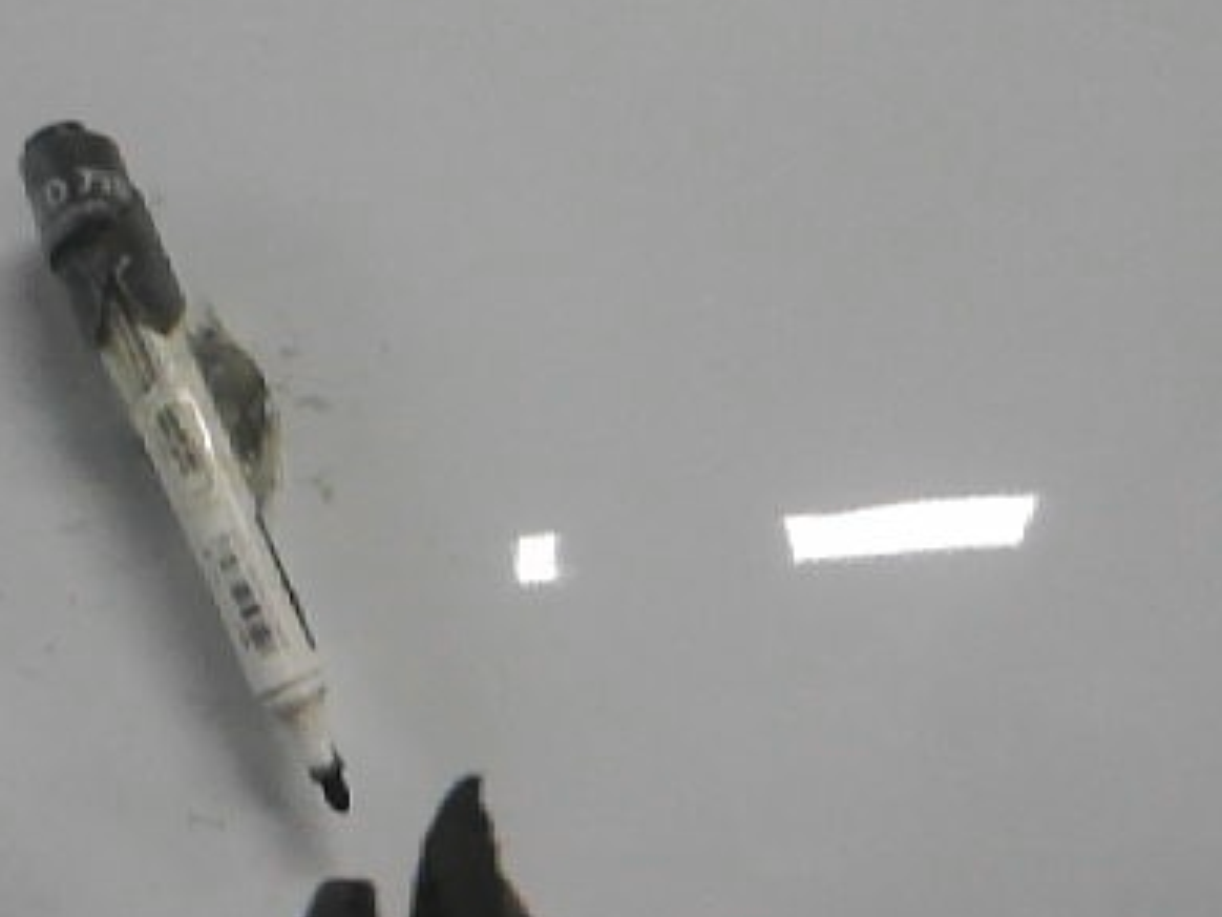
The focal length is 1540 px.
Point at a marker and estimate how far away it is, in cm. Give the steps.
Pixel: (181, 464)
Edges: (60, 123), (326, 677)
Apparent span = √((326 − 60)² + (677 − 123)²) = 615 px
Actual span ≈ 11.4 cm
Distance from the camera = focal length × actual span ÷ apparent span = 1540 × 11.4 ÷ 615 = 28.5 cm
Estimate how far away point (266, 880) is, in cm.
31.5
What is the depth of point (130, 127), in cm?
31.7
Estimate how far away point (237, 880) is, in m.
0.314
